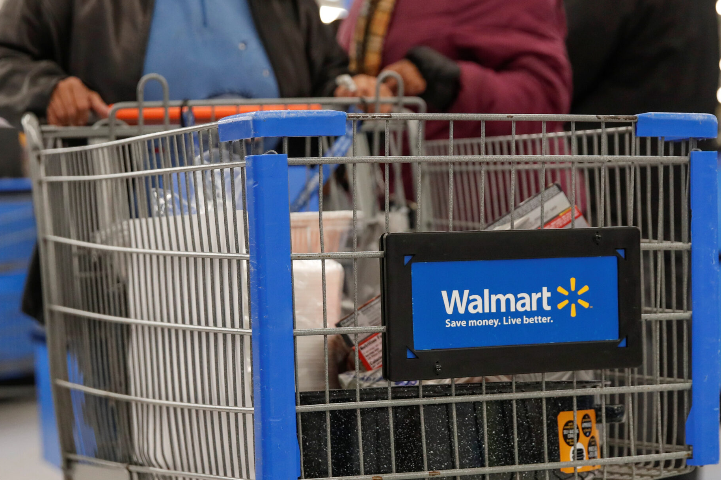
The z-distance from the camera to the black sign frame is 1.40 m.
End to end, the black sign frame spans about 0.30 m.
